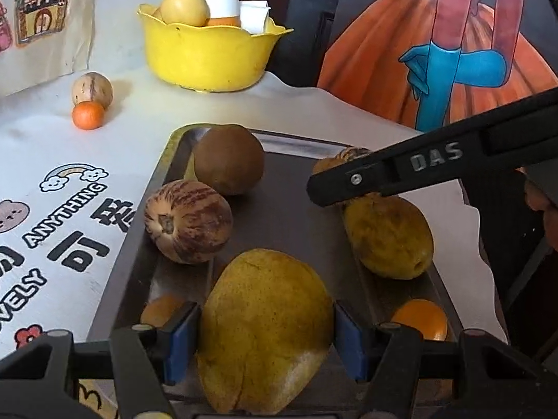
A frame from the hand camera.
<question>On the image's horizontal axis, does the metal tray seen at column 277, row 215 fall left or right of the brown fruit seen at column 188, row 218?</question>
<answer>Right.</answer>
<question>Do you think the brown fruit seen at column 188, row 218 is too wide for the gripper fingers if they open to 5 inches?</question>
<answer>No.</answer>
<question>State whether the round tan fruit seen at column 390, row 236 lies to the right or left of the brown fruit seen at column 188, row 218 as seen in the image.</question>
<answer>Right.</answer>
